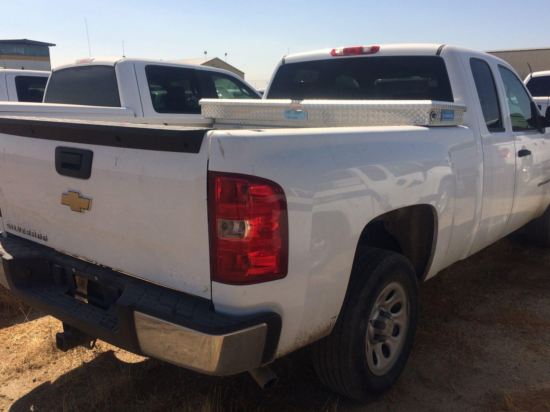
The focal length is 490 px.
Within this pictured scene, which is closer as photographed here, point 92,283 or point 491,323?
point 92,283

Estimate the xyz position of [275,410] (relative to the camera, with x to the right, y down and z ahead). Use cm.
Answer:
(0, 111, 265)

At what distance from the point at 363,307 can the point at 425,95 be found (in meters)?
1.90

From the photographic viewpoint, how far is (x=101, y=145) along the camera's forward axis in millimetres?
2211

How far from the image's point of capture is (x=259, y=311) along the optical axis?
1931mm

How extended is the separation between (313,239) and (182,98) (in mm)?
4605

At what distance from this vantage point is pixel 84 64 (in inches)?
233

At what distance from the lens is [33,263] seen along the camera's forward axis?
2.54 metres

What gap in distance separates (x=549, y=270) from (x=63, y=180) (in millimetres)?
4668

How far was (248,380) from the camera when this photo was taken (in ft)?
9.58

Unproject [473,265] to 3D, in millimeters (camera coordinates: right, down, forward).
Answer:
(2085, 627, 5126)

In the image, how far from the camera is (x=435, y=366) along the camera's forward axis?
3.11m

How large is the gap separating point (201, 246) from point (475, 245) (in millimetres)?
2469

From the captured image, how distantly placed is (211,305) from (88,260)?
32.2 inches

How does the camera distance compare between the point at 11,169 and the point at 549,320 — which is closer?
the point at 11,169

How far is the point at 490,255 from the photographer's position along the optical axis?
5.50 metres

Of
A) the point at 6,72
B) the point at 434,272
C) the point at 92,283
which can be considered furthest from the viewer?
the point at 6,72

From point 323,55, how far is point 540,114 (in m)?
2.17

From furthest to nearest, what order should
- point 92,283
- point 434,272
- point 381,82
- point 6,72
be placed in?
1. point 6,72
2. point 381,82
3. point 434,272
4. point 92,283

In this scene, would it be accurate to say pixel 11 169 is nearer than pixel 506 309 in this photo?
Yes

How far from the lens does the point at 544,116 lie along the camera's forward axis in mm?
4499

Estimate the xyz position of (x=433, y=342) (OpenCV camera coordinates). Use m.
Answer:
(1.11, 0.96, 3.41)

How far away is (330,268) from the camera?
7.03 ft
